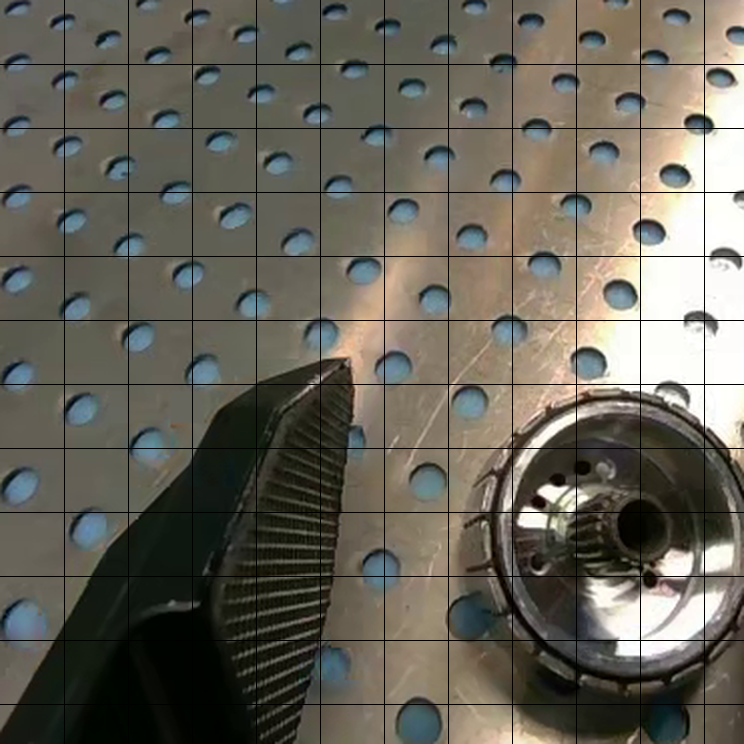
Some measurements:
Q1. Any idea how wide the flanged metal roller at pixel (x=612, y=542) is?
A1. 3.6 cm

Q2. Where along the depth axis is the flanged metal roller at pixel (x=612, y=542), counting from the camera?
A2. 9.9 cm

